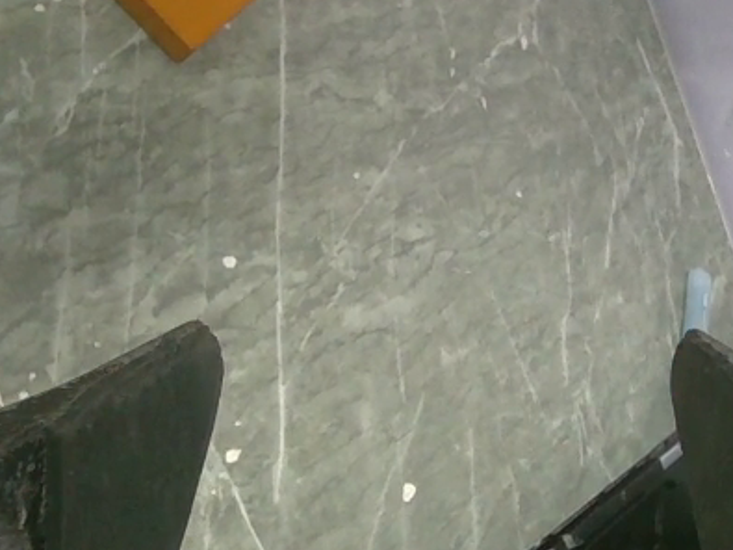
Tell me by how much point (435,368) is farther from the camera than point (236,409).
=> 2.9 inches.
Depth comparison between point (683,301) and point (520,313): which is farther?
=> Point (683,301).
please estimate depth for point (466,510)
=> 18.3 inches.
